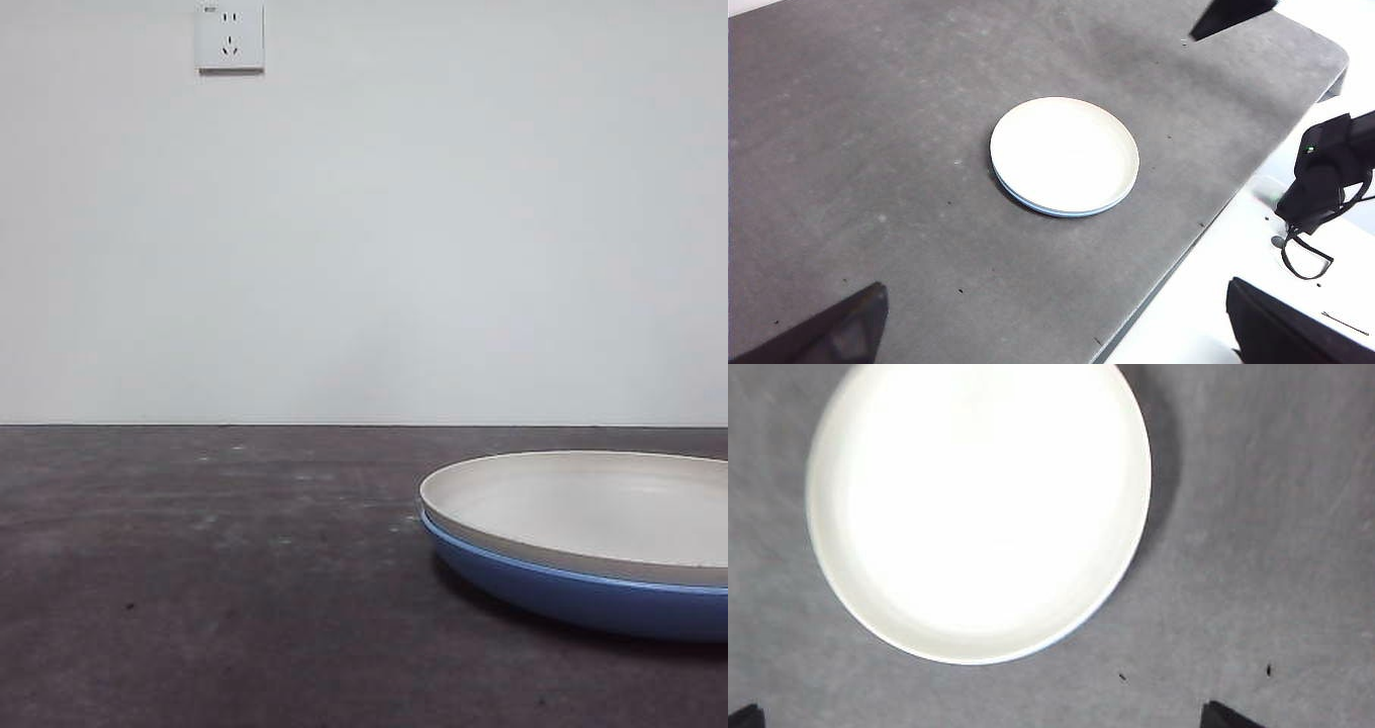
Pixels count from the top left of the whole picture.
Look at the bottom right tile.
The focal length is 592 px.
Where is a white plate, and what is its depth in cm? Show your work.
Pixel: (978, 483)
Edges: (806, 483), (1150, 483)
Apparent size = 1150 − 806 = 344 px
True size ≈ 21.4 cm
Distance from the camera = focal length × true size / apparent size = 592 × 21.4 / 344 = 36.8 cm
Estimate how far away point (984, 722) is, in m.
0.358
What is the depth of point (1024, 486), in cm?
35.6
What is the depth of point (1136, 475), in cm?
31.8
